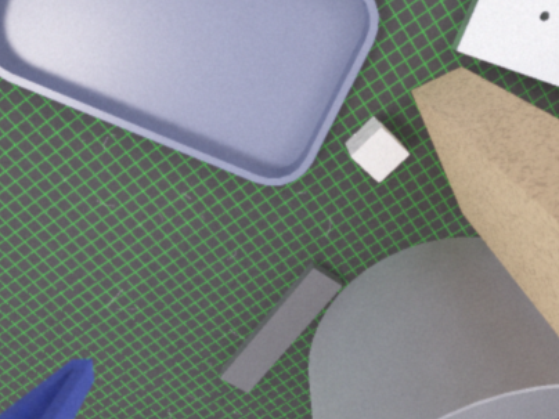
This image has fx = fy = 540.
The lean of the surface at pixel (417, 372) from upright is 0 deg.
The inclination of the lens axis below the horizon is 64 deg.
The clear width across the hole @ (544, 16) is 0.7 centimetres.
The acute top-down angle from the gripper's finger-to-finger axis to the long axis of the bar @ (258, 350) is 54 deg.
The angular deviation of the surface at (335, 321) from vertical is 1 deg.
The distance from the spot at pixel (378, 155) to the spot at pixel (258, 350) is 19.6 centimetres.
